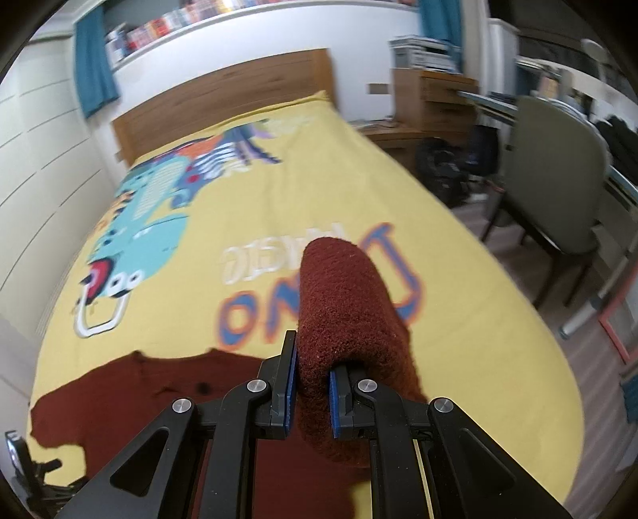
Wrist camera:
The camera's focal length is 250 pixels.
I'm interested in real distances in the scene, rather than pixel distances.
How far do you reckon pixel (147, 360) is from pixel (434, 332)?

500 mm.

distance from pixel (428, 375) to pixel (488, 200)?

1382 mm.

Pixel (250, 111) and pixel (428, 375): which one is nearer to the camera?

Pixel (428, 375).

